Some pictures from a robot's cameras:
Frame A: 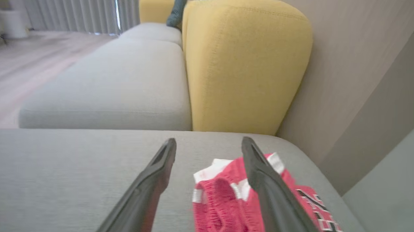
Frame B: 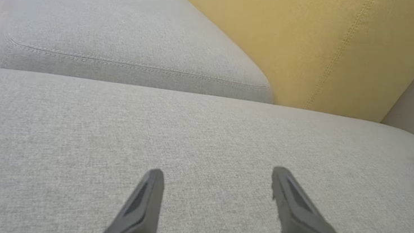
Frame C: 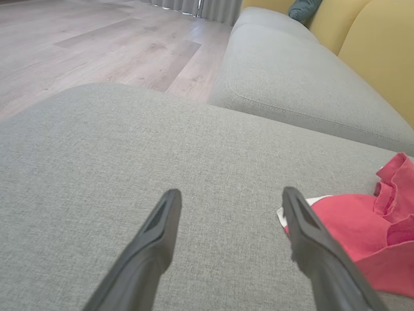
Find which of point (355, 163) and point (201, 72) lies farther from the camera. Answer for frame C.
Point (201, 72).
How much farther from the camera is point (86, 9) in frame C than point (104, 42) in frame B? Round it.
197 cm.
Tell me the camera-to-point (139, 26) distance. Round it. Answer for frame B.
Roughly 58 cm.
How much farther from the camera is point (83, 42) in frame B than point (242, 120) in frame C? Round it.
8 cm.
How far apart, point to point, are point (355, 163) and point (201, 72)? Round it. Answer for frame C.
Roughly 148 cm.
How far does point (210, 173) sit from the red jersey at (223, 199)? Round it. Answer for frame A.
Roughly 5 cm.
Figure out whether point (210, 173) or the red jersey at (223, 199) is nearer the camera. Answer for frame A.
The red jersey at (223, 199).
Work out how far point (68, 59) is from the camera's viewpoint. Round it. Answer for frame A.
Roughly 183 cm.
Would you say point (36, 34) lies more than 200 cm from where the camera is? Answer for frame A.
Yes.
